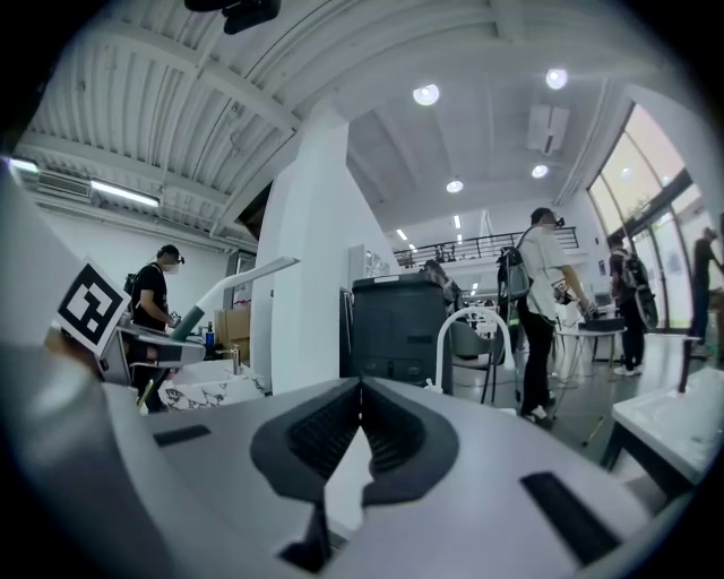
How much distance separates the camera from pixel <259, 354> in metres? Roughly 1.28 m
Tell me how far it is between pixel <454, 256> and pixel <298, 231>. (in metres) Roughly 5.71 m
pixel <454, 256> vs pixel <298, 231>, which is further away Pixel <454, 256>
